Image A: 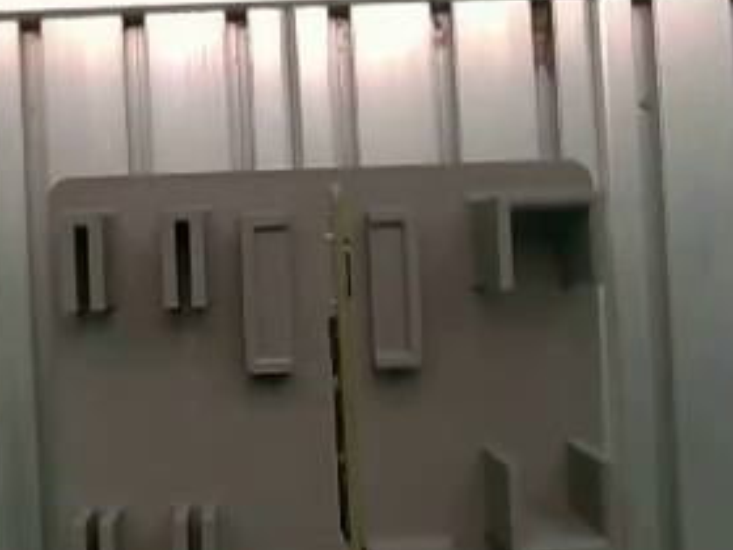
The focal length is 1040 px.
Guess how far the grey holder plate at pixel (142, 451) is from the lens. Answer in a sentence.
From the lens, the grey holder plate at pixel (142, 451) is about 38.8 cm away.
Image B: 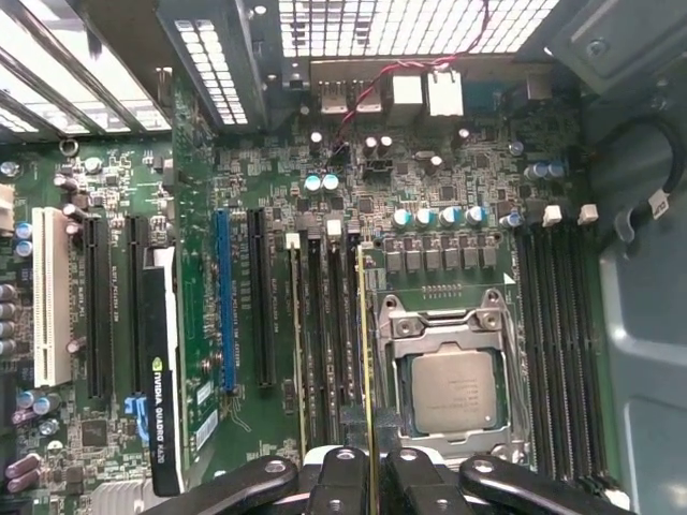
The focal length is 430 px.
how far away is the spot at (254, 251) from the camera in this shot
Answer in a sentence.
Seen from the camera, the spot at (254, 251) lies at a depth of 21.6 cm.
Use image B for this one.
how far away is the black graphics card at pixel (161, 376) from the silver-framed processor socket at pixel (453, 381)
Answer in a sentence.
distance from the silver-framed processor socket at pixel (453, 381) to the black graphics card at pixel (161, 376) is roughly 14.1 cm
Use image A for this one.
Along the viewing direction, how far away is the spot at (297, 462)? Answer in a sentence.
The spot at (297, 462) lies at roughly 39.3 cm from the camera.
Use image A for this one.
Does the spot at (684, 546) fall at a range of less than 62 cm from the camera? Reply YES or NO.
YES
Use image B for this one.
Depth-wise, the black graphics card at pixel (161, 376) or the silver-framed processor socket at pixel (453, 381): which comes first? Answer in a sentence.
When the black graphics card at pixel (161, 376) and the silver-framed processor socket at pixel (453, 381) are compared by distance to the camera, the closer is the black graphics card.
